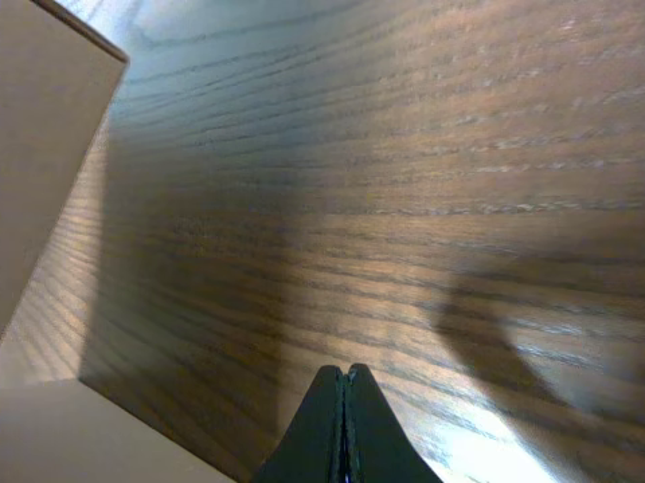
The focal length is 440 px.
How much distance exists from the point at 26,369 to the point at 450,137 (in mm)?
389

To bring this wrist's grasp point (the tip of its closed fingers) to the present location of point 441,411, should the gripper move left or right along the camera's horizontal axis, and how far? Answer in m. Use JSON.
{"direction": "right", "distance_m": 0.026}

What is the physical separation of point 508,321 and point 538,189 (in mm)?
31

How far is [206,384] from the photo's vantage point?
0.180m

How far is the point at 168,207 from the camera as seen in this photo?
21.5 cm

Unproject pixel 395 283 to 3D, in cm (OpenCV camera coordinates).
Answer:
(2.1, 1.2, 12.1)

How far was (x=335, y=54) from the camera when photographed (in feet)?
0.474

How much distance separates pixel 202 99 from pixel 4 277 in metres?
0.130

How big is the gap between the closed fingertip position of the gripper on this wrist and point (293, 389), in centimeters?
5.4

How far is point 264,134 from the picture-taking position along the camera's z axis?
0.550ft

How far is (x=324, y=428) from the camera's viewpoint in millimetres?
68

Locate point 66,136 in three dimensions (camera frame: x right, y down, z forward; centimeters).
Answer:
(-5.7, -2.4, 10.0)

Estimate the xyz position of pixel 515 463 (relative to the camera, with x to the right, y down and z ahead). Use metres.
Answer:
(0.043, 0.050, 0.095)

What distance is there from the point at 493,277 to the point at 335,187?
0.058m

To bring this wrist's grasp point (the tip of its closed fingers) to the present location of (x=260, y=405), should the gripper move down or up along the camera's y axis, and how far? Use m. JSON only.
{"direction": "down", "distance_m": 0.024}

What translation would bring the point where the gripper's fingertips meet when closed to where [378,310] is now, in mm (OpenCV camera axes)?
(12, -15, 29)

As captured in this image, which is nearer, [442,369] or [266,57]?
[442,369]

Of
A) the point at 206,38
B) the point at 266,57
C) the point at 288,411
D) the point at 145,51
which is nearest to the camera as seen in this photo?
the point at 288,411

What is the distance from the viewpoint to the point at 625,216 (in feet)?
0.275

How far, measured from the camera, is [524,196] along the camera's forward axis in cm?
9.8

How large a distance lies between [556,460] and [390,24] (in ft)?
0.400

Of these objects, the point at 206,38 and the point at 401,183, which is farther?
the point at 206,38

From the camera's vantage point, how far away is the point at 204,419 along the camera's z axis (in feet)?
0.588

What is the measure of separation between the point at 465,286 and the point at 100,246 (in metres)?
0.238

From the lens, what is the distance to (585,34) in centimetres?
9.2

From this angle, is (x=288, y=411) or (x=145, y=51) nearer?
(x=288, y=411)

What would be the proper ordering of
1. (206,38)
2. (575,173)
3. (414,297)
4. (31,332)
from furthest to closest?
(31,332) → (206,38) → (414,297) → (575,173)
